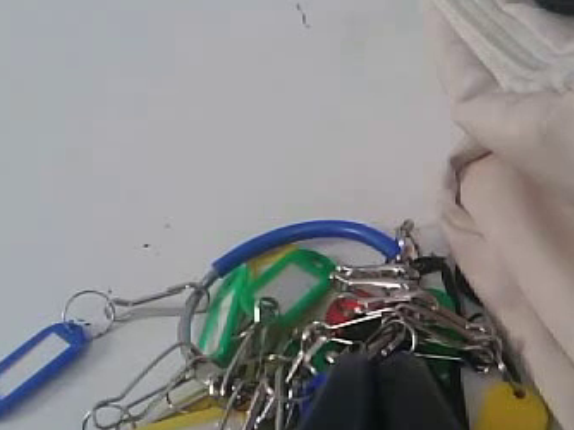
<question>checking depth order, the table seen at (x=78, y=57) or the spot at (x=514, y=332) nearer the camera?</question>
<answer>the spot at (x=514, y=332)</answer>
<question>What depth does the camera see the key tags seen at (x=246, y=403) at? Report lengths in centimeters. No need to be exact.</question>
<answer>28 cm</answer>
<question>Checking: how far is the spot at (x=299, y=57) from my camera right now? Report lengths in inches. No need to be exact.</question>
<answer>18 in</answer>
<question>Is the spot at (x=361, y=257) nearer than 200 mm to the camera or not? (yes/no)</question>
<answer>no</answer>
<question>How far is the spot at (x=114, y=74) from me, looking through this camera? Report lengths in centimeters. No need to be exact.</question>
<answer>46 cm</answer>
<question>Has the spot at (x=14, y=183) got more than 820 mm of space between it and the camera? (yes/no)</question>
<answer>no</answer>
